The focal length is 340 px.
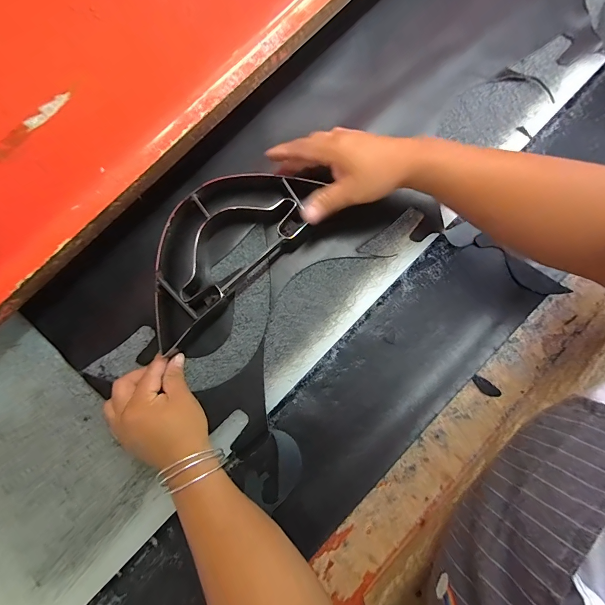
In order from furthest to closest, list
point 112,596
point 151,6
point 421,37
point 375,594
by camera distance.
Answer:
point 421,37
point 112,596
point 375,594
point 151,6

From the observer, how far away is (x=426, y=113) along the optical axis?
0.428 m

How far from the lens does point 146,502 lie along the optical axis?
0.368 metres

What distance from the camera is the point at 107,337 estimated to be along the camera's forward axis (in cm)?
40.3

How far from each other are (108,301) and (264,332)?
0.192 m

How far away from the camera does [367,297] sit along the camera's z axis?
1.298 ft

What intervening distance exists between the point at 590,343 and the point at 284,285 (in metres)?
0.345

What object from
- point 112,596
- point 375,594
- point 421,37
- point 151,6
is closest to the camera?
point 151,6

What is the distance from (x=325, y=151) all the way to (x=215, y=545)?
1.221 feet

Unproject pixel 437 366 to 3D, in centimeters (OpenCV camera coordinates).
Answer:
(16.0, 7.6, 40.7)

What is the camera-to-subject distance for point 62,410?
0.382 metres

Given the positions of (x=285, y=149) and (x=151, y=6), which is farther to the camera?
(x=285, y=149)

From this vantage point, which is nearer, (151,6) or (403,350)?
(151,6)

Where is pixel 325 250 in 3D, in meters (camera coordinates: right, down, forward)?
(0.027, -0.062, 0.408)

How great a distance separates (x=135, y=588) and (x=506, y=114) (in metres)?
0.698

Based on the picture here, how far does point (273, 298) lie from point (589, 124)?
48.0 centimetres

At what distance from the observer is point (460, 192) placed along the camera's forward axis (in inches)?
12.89

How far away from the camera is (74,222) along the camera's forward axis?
0.350 meters

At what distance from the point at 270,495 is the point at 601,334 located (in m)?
0.408

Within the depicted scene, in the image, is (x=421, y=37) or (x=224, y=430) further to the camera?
(x=421, y=37)

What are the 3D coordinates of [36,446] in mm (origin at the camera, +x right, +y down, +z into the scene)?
(-293, 158, 378)

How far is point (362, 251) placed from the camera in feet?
1.327

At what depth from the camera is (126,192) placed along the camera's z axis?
356 mm
